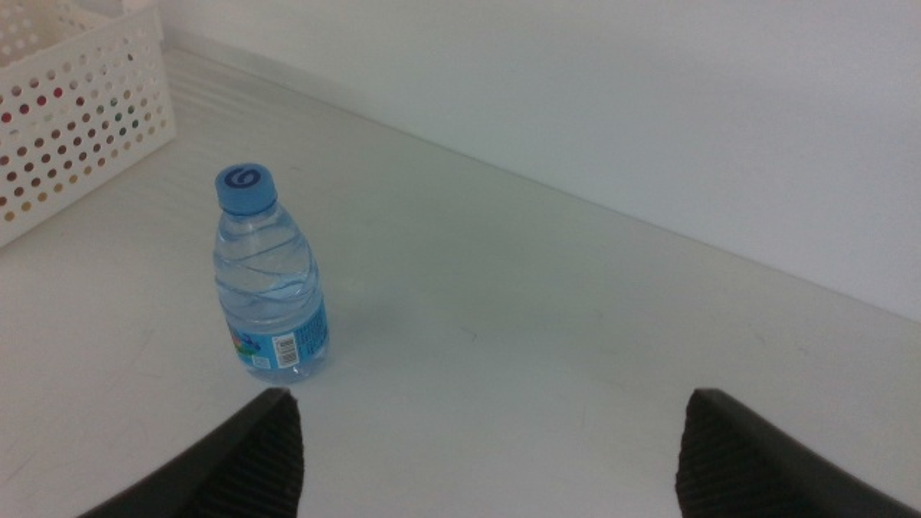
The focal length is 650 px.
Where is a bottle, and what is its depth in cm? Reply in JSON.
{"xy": [269, 281], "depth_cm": 39.6}
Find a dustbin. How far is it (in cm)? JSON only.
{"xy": [72, 117], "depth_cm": 54.8}
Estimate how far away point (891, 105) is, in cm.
45.8
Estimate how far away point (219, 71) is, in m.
0.815
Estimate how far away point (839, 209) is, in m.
0.523
